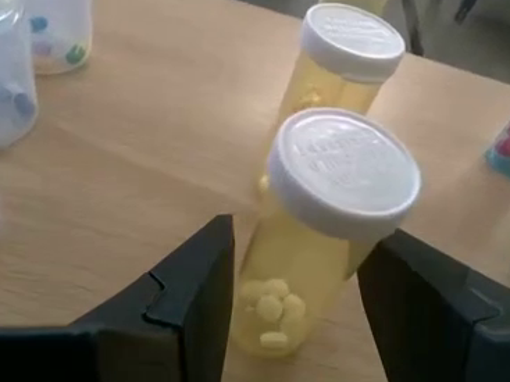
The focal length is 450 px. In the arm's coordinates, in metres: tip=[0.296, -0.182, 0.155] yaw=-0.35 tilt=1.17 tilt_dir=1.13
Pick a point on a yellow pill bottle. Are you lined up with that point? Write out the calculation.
Yellow pill bottle: pixel (318, 231)
Going straight down, the gripper lands at: (302, 231)
Gap right in the image: about -0.007 m (measured in the arm's xy plane; from this camera angle, the point appears right of the landing spot)
Gap up in the image: about -0.023 m
Image right, in the arm's axes = (cos(yaw), sin(yaw)) = (cos(-0.35), sin(-0.35)) = (0.939, -0.343)
Image up, in the arm's axes = (-sin(yaw), cos(yaw)) = (0.343, 0.939)
Move = gap right * image right + gap up * image up = -0.007 * (0.939, -0.343) + (-0.023) * (0.343, 0.939) = (-0.014, -0.019) m
Goal = tip + move = (0.296, -0.182) + (-0.014, -0.019) = (0.282, -0.201) m
Distance to move = sqrt((-0.014)^2 + (-0.019)^2) = 0.024 m
Lined up (within 0.02 m)? 0.024 >= 0.02, so no
